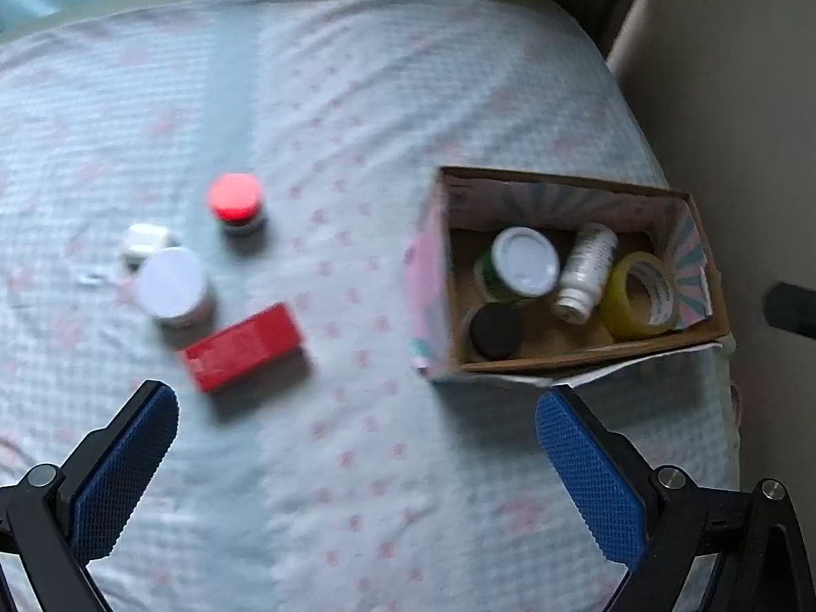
How wide must the gripper open to fit around the red box in mm? Format: JSON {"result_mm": 45}
Along the viewing direction, how far away is the red box in mm? Format: JSON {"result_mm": 347}
